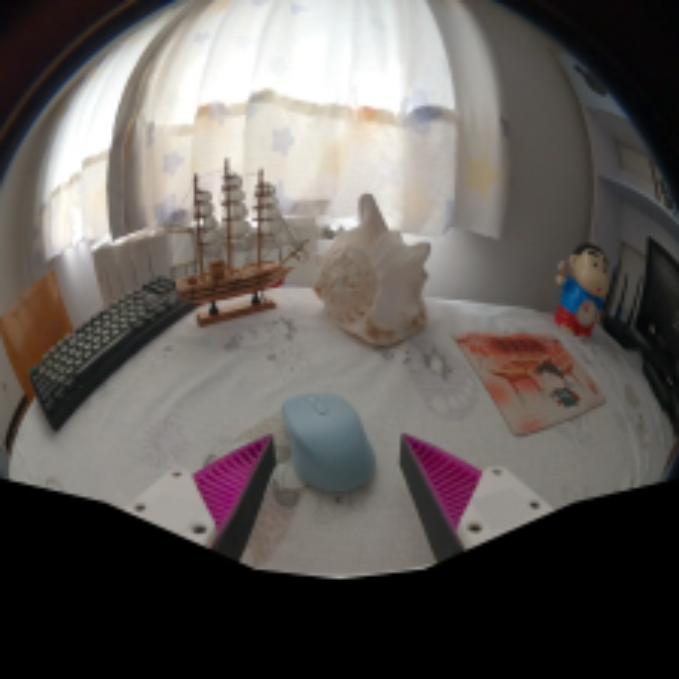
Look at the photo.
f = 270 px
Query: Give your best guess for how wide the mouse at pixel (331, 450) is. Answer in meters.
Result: 0.054 m or so.
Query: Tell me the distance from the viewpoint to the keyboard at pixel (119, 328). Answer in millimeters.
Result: About 269 mm.
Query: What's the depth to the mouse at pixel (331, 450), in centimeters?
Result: Close to 17.6 cm.
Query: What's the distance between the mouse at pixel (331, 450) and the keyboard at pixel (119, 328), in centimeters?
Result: 32.6 cm
